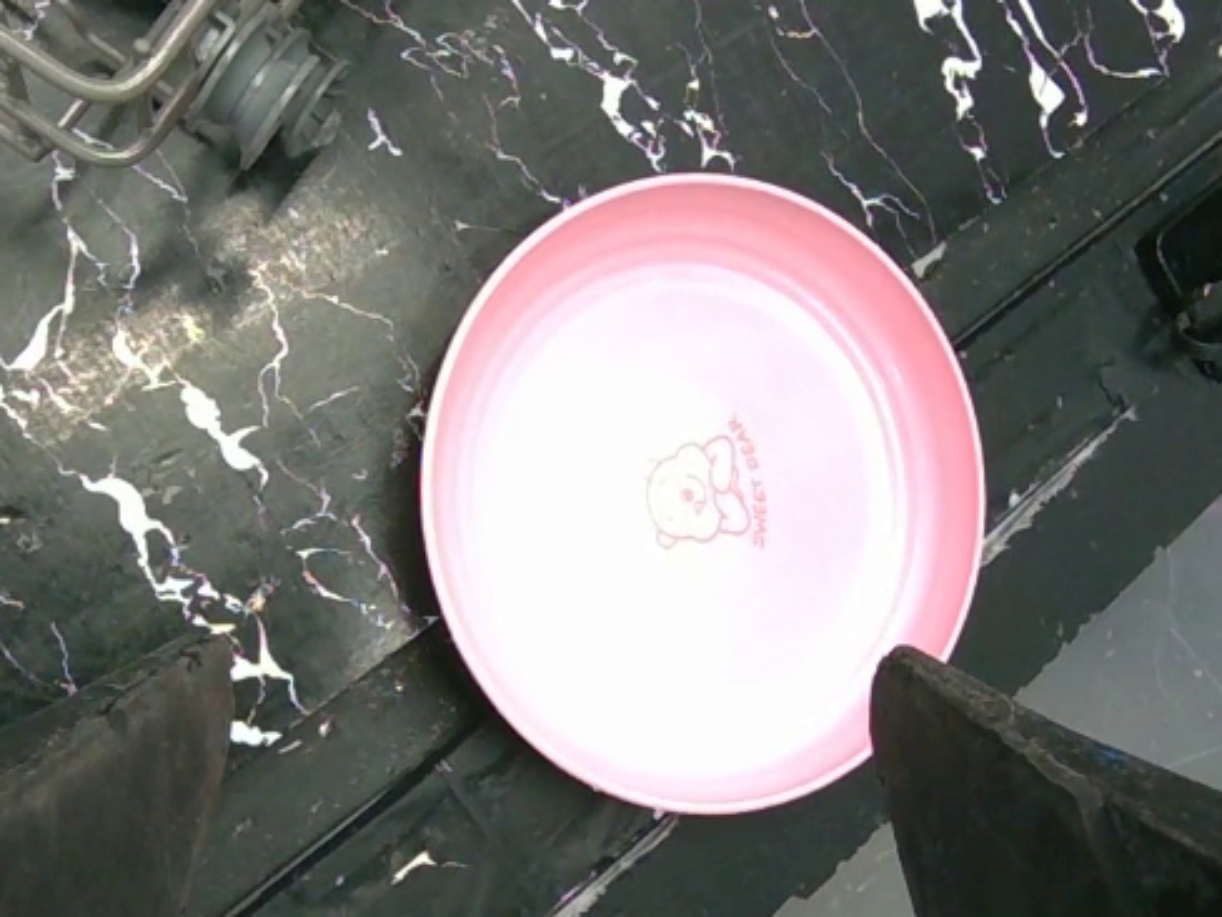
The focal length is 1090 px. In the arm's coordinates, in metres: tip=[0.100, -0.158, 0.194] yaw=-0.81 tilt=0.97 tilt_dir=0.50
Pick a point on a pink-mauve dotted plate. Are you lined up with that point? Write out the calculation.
Pink-mauve dotted plate: pixel (704, 449)
Spot straight below the gripper: (336, 624)
Offset right in the image ≈ 0.120 m
Offset up in the image ≈ 0.057 m
Image right, in the arm's axes = (cos(yaw), sin(yaw)) = (cos(-0.81), sin(-0.81)) = (0.689, -0.724)
Image up, in the arm's axes = (-sin(yaw), cos(yaw)) = (0.724, 0.689)
Move = offset right * image right + offset up * image up = 0.120 * (0.689, -0.724) + 0.057 * (0.724, 0.689) = (0.124, -0.048) m
New position = tip + move = (0.100, -0.158) + (0.124, -0.048) = (0.224, -0.206) m
Distance to move = sqrt(0.124^2 + (-0.048)^2) = 0.133 m
Lined up (within 0.02 m)? 0.133 >= 0.02, so no
